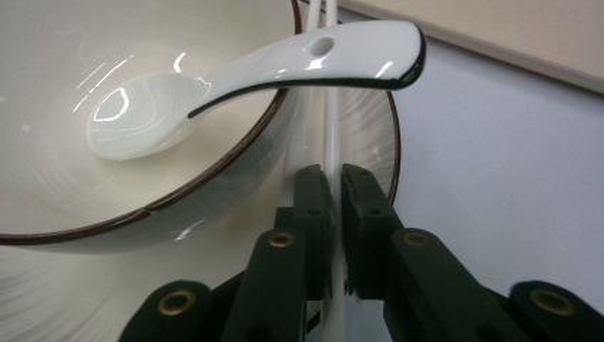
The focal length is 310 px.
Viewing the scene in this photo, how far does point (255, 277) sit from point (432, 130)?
0.126 meters

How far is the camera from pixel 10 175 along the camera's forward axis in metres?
0.100

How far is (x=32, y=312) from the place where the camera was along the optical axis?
0.111m

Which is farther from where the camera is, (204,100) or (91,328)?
(91,328)

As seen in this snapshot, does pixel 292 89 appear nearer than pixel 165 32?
Yes

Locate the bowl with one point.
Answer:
(141,193)

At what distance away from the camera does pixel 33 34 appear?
0.112m

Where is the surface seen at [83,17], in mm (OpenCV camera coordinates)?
(-85, -59, 119)

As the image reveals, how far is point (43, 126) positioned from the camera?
115 millimetres

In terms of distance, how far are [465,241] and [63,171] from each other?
162 millimetres

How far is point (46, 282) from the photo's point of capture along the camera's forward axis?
4.72 inches

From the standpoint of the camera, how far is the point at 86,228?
2.55 inches

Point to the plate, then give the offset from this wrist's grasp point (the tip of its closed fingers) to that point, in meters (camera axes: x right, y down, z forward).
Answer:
[369,134], offset (0.018, -0.022, 0.012)

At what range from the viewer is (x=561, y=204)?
0.135 meters

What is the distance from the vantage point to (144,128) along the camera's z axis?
123 millimetres

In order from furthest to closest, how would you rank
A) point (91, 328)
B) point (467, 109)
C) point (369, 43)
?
point (467, 109)
point (91, 328)
point (369, 43)

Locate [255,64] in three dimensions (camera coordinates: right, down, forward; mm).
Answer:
(-12, -27, 80)

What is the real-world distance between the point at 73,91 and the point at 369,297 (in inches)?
5.25

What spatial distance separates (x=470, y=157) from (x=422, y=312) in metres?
0.114
